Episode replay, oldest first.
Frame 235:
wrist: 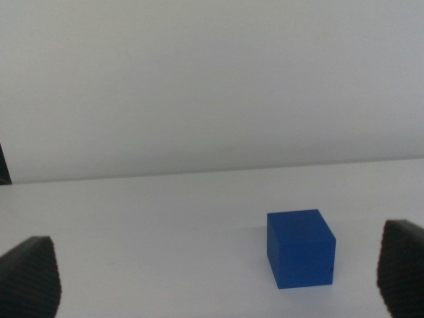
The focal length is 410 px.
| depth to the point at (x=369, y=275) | 39 cm. |
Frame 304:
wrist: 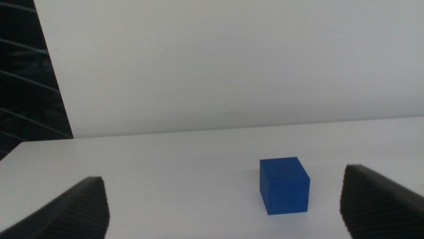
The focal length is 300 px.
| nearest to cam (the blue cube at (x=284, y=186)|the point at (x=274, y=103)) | The blue cube at (x=284, y=186). |
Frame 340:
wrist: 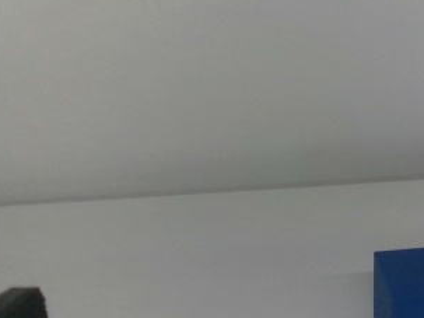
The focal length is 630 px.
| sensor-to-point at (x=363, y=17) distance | 57 cm. |
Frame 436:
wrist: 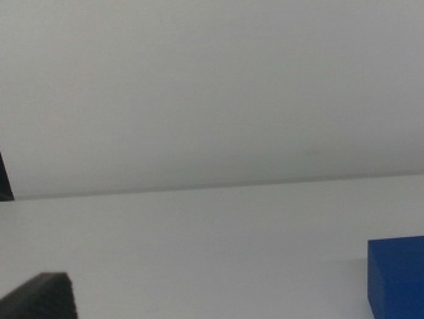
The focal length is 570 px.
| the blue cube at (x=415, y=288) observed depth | 34 cm. |
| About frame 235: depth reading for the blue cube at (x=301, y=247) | 36 cm. |
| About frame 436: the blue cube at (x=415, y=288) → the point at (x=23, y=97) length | 45 cm. |
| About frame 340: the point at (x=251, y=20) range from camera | 57 cm. |
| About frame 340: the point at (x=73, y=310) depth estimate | 46 cm. |
